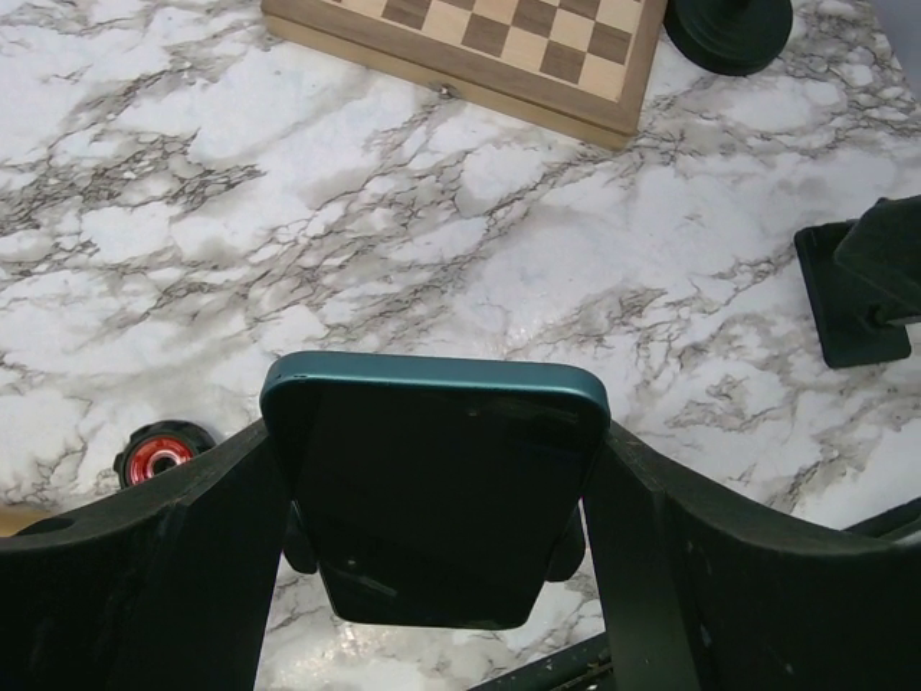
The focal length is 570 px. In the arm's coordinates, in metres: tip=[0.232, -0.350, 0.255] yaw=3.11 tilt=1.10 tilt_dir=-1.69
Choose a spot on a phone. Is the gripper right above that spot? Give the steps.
Phone: pixel (446, 468)
Where the gripper would land: (440, 423)
Error right in the picture ≈ -0.001 m
Error up in the picture ≈ -0.012 m
Picture right, in the arm's axes = (cos(yaw), sin(yaw)) = (cos(3.11), sin(3.11)) = (-1.000, 0.032)
Picture up, in the arm's axes = (-sin(yaw), cos(yaw)) = (-0.032, -1.000)
Move = error right · picture right + error up · picture up = -0.001 · (-1.000, 0.032) + (-0.012) · (-0.032, -1.000) = (0.001, 0.012) m
Target = tip + move = (0.232, -0.350) + (0.001, 0.012) = (0.233, -0.338) m
Length of the move = √(0.001² + 0.012²) = 0.012 m
Lined up (within 0.02 m)? 0.012 < 0.02, so yes
